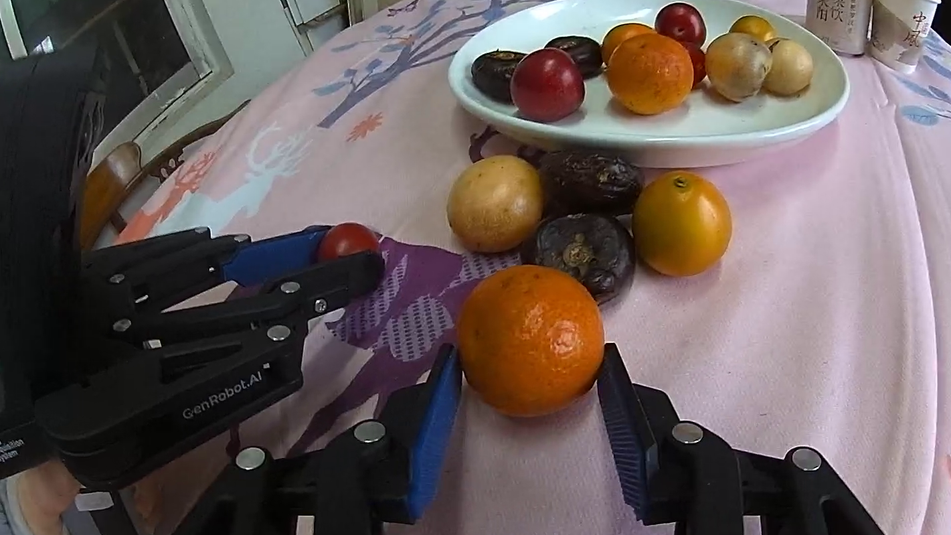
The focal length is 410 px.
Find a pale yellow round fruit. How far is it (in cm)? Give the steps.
Pixel: (495, 203)
Edges: (447, 217), (545, 191)
Span in pixels = sqrt((545 - 447)**2 + (217 - 191)**2) = 101 px
True span ~ 4.2 cm
Depth = focal length * true span / span in pixels = 410 * 4.2 / 101 = 17.0 cm
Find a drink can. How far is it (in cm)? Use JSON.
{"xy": [838, 2], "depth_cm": 23.2}
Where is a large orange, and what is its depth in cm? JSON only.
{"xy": [532, 340], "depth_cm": 10.3}
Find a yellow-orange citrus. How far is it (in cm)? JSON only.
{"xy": [682, 223], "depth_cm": 13.1}
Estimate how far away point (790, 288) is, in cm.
13.8
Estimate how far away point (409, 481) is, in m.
0.07
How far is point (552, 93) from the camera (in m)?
0.20
